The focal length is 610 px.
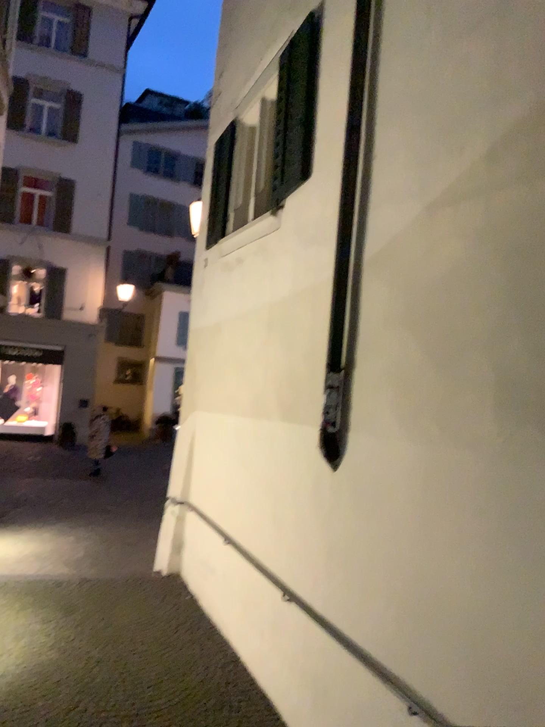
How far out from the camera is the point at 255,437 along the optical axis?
5.00m

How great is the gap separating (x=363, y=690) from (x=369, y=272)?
7.33 feet

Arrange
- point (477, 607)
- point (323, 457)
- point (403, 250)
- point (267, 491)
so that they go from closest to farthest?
point (477, 607) < point (403, 250) < point (323, 457) < point (267, 491)

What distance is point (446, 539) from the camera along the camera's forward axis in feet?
8.63

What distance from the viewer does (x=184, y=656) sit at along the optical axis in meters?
4.91

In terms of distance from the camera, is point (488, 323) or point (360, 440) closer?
point (488, 323)

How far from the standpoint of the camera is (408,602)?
2.84 m

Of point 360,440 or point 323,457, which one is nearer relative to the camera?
point 360,440

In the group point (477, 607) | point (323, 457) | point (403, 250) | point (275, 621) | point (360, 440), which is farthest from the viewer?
point (275, 621)

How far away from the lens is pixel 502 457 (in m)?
2.37

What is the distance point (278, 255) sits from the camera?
16.2ft

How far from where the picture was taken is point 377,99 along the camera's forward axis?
357 cm

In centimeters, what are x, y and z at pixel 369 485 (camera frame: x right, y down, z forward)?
(53, 70, 328)

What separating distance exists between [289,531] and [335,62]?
3240 millimetres

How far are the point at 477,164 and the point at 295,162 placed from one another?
2.22m

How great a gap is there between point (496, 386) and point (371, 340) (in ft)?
3.43

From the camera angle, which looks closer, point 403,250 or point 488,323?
point 488,323

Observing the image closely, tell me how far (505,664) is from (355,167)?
2.68 meters

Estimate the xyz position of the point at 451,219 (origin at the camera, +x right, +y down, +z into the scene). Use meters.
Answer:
(0.83, -0.64, 2.81)

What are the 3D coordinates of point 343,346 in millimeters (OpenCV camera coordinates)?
(425, -54, 3574)

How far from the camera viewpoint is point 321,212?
13.7ft

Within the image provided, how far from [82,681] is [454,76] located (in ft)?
15.0

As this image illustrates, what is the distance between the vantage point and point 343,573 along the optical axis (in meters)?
3.42
